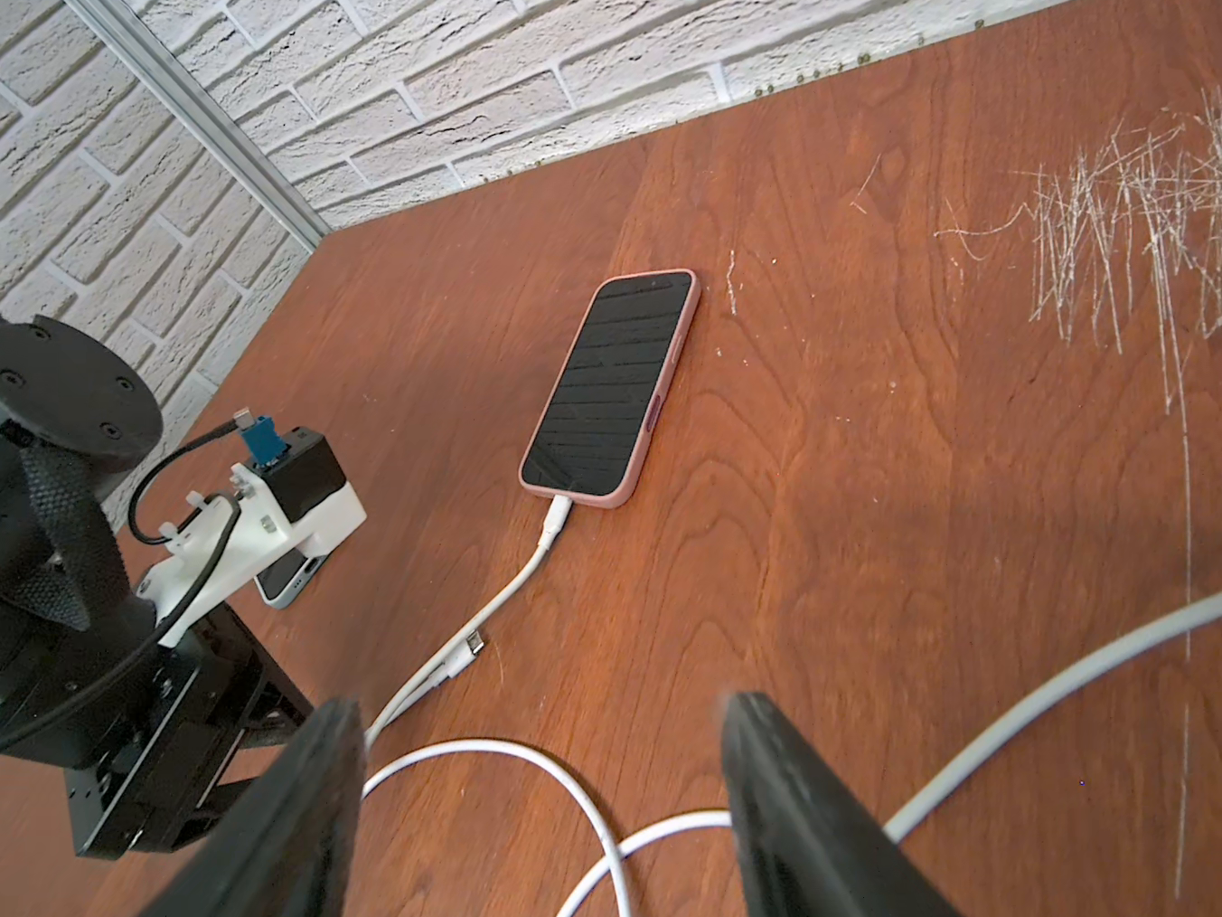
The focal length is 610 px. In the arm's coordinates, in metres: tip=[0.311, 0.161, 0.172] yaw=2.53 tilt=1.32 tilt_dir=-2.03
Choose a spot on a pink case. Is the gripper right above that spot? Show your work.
Pink case: at (653, 411)
Where the gripper would land: (815, 905)
Gap right in the picture ≈ -0.022 m
Gap up in the picture ≈ 0.198 m
Picture right, in the arm's axes = (cos(yaw), sin(yaw)) = (cos(2.53), sin(2.53)) = (-0.819, 0.574)
Picture up, in the arm's axes = (-sin(yaw), cos(yaw)) = (-0.574, -0.819)
Move = gap right · picture right + gap up · picture up = -0.022 · (-0.819, 0.574) + 0.198 · (-0.574, -0.819) = (-0.096, -0.175) m
New position = tip + move = (0.311, 0.161) + (-0.096, -0.175) = (0.215, -0.014) m
Length of the move = √((-0.096)² + (-0.175)²) = 0.200 m
Lined up (within 0.02 m)? 0.200 ≥ 0.02, so no
